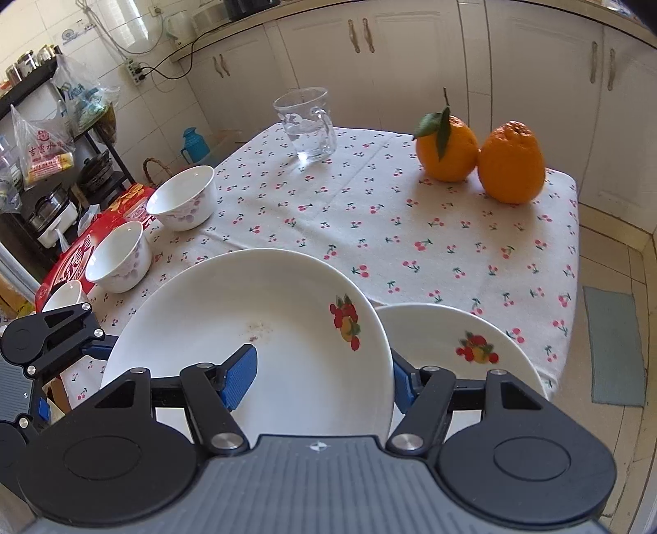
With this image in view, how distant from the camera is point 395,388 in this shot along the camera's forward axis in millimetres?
105

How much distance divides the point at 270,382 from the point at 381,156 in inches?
13.88

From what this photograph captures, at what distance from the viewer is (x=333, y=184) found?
0.377 m

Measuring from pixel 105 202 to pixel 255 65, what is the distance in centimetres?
101.1

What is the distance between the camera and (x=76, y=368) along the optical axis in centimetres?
29.6

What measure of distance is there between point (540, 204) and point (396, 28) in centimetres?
88.6

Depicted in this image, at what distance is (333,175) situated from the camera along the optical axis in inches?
15.38

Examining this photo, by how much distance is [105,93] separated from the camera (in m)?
0.828

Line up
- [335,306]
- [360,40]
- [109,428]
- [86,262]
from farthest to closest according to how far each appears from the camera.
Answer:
[360,40], [86,262], [335,306], [109,428]

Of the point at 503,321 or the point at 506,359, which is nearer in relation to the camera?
the point at 506,359

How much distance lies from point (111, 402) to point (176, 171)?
6.125ft

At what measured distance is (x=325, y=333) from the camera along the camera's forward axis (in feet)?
0.480

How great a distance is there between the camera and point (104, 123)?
38.04 inches

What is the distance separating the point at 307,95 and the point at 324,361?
1.326ft

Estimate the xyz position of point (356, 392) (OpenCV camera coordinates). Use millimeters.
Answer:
(16, 46, 123)

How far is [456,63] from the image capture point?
72.9 centimetres

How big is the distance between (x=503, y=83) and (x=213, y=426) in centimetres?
109.1

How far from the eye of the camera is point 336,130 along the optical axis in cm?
48.3

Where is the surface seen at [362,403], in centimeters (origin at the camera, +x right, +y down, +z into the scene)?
(1.8, 4.9, 11.7)

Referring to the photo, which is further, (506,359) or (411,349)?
(411,349)

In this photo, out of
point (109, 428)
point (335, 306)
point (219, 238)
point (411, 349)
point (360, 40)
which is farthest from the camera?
point (360, 40)

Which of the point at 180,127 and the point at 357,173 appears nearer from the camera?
the point at 357,173

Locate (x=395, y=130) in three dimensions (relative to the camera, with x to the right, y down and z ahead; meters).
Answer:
(0.310, -0.610, 1.093)
